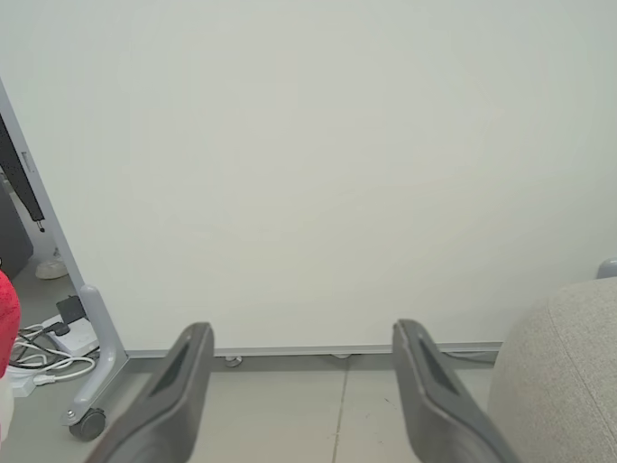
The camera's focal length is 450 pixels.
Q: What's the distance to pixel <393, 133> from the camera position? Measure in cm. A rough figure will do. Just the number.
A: 69
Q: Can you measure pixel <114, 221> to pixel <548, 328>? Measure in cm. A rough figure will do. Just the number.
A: 70
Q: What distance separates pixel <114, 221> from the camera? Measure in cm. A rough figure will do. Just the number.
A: 80
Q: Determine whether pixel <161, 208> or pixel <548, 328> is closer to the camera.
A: pixel <548, 328>
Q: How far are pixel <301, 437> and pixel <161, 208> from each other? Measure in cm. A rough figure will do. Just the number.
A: 47
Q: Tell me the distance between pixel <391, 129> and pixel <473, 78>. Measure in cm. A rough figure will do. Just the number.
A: 13
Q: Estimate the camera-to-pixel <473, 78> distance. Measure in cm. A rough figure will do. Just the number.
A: 65
